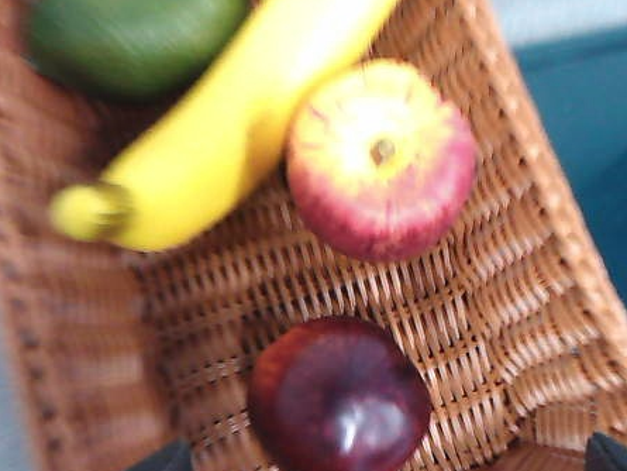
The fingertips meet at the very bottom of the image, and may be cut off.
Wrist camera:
the banana vert. offset from the gripper axis, wrist cam - up by 5 centimetres
fingertip approach distance the plum - 7 centimetres
fingertip line-up move for the green fruit - left by 9 centimetres and up by 8 centimetres
TCP delta to the red apple - left by 0 centimetres, up by 4 centimetres and forward by 12 centimetres
fingertips to the wicker basket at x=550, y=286 along approach axis - 13 centimetres
